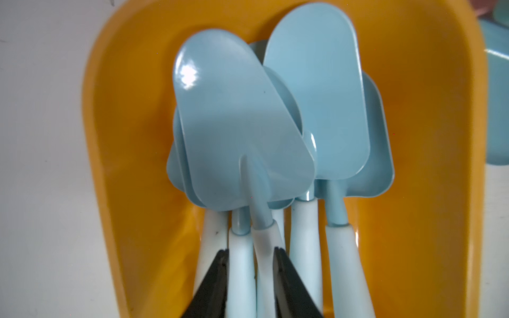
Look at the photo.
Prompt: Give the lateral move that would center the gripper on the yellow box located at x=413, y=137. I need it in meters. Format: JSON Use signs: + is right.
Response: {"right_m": 0.083}

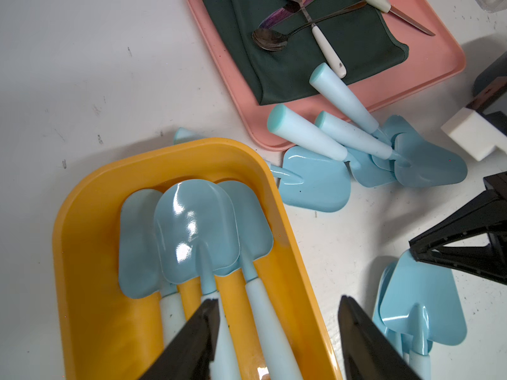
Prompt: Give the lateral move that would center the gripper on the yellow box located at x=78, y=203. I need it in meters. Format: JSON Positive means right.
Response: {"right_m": -0.151}

